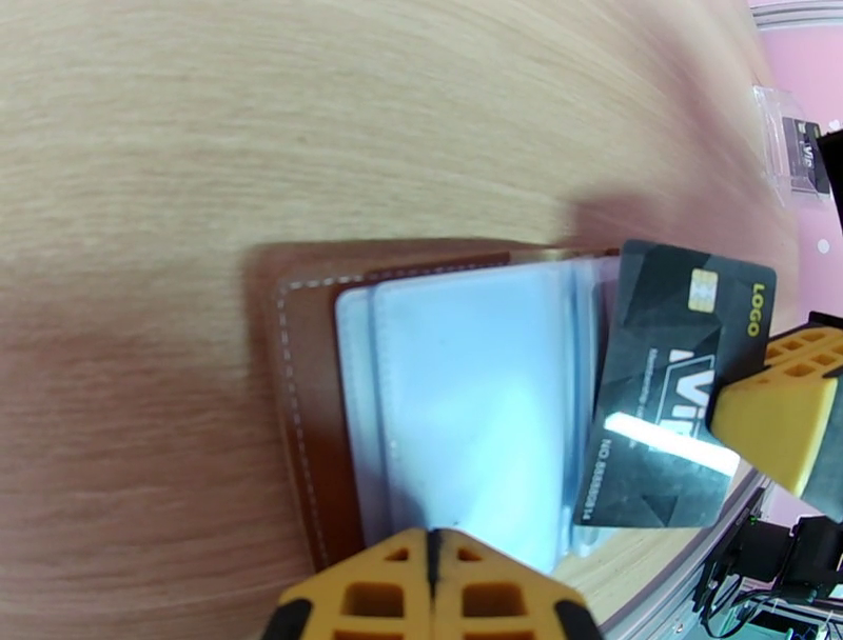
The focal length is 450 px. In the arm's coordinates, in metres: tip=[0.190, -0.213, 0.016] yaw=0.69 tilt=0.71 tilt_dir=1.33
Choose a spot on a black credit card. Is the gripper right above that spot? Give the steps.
Black credit card: pixel (689, 334)
Going straight down, the gripper lands at: (409, 525)
Gap right in the image: about 0.069 m
Gap up in the image: about 0.046 m
Image right, in the arm's axes = (cos(yaw), sin(yaw)) = (cos(0.69), sin(0.69)) = (0.771, 0.637)
Image up, in the arm's axes = (-sin(yaw), cos(yaw)) = (-0.637, 0.771)
Move = gap right * image right + gap up * image up = 0.069 * (0.771, 0.637) + 0.046 * (-0.637, 0.771) = (0.024, 0.079) m
Goal = tip + move = (0.190, -0.213) + (0.024, 0.079) = (0.214, -0.134) m
Length of the move = sqrt(0.024^2 + 0.079^2) = 0.083 m
Lined up (within 0.02 m)? 0.083 >= 0.02, so no
